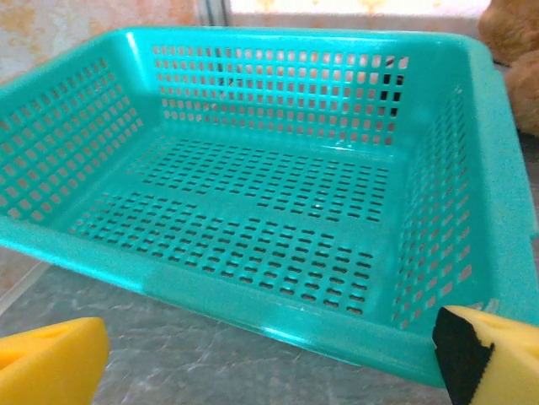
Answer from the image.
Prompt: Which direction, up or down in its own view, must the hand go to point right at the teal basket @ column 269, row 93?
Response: up

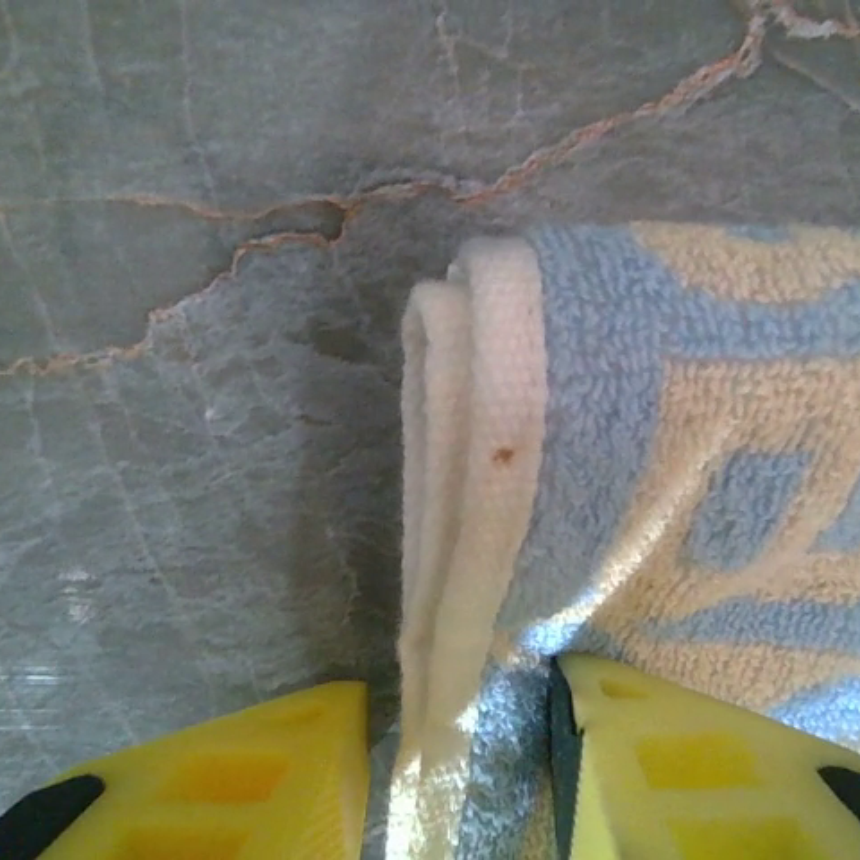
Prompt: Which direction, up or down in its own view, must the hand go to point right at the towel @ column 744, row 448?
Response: up

